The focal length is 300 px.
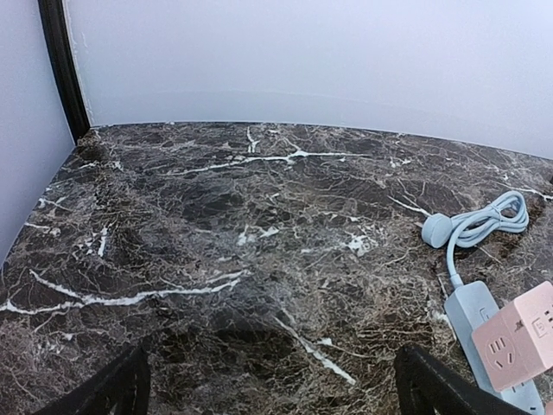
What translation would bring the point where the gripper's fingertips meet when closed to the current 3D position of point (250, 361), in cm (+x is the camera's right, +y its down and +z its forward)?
(-1.7, 6.3, 11.3)

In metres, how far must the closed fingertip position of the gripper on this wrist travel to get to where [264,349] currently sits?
0.134

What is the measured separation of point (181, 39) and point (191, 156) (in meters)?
0.189

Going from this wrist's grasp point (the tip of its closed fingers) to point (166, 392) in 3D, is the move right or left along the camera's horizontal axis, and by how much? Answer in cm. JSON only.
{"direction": "left", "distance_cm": 7.9}

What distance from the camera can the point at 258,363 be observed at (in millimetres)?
206

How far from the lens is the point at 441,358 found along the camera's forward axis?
20.5 centimetres

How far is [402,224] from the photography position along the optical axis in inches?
12.50

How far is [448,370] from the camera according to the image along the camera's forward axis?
0.222ft

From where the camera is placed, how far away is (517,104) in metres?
0.443

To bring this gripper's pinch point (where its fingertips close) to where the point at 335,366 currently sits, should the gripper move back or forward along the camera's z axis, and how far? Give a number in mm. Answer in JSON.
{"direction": "forward", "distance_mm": 113}

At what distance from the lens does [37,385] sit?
0.534 ft

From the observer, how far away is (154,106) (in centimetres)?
46.4

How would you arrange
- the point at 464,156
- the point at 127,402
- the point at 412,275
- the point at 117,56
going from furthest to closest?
1. the point at 464,156
2. the point at 117,56
3. the point at 412,275
4. the point at 127,402

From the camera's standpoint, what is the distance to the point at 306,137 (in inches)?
17.12

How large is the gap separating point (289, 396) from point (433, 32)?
524mm

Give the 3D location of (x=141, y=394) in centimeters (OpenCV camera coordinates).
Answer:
(-4.4, 6.3, 8.1)

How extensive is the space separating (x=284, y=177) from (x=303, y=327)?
0.626ft

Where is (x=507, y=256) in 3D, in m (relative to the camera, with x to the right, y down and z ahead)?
(0.300, 0.060, 0.286)

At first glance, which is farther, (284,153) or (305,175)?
(284,153)

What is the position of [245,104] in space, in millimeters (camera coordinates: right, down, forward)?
(-39, -172, 468)

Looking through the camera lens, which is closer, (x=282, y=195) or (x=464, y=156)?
(x=282, y=195)

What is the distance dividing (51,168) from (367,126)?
55.4cm

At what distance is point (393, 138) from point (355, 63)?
5.45 inches

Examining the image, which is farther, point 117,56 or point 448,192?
point 117,56

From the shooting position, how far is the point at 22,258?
24.8cm

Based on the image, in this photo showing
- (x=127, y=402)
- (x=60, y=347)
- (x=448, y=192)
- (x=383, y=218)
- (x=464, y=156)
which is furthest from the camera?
(x=464, y=156)

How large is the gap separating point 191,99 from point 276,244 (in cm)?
30.6
